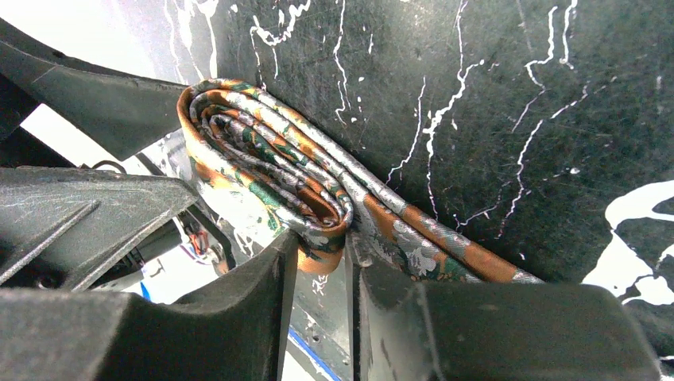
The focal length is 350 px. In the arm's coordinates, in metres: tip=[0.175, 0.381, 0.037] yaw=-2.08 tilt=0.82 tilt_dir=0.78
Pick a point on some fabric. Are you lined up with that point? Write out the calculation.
Fabric: at (288, 182)
Going straight down, the gripper lands at: (319, 234)
Error right in the picture ≈ -0.020 m
Error up in the picture ≈ 0.017 m
Picture right, in the arm's axes = (cos(yaw), sin(yaw)) = (cos(-2.08), sin(-2.08)) = (-0.487, -0.873)
Picture up, in the arm's axes = (-sin(yaw), cos(yaw)) = (0.873, -0.487)
Move = error right × picture right + error up × picture up = -0.020 × (-0.487, -0.873) + 0.017 × (0.873, -0.487) = (0.025, 0.009) m
Target = tip + move = (0.175, 0.381) + (0.025, 0.009) = (0.200, 0.390) m
Length of the move = √(0.025² + 0.009²) = 0.027 m
Lined up (within 0.02 m)? 0.027 ≥ 0.02, so no
